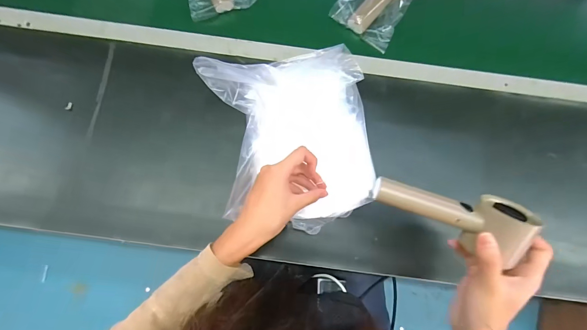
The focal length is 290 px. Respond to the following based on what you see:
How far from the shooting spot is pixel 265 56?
474 millimetres

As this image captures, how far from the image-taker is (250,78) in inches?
15.51

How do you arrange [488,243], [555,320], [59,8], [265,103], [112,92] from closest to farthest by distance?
[488,243], [265,103], [112,92], [59,8], [555,320]

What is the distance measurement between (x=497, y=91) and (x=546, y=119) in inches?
3.28

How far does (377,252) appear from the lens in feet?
1.591

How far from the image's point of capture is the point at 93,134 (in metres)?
0.435

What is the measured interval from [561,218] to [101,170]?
0.692 meters

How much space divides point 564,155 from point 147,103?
25.81 inches

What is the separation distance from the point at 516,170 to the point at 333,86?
0.317m

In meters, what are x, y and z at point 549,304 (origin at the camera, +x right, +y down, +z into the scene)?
(0.879, 0.478, 0.998)

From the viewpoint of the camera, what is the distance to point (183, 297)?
1.044ft

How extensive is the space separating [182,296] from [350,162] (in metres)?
0.280

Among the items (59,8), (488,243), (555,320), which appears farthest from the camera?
(555,320)

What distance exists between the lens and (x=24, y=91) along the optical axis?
1.607ft

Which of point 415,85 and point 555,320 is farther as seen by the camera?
point 555,320

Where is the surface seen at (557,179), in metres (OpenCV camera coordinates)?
(0.412, 0.023, 0.453)

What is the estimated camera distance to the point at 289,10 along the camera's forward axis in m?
0.552

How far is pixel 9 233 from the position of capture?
3.703ft

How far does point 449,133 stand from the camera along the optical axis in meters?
0.460

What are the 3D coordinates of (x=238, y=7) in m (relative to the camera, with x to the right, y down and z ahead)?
(-0.092, -0.265, 0.488)

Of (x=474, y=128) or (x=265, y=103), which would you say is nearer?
(x=265, y=103)

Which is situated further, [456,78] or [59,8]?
[59,8]

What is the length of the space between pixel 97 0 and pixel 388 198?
0.576m
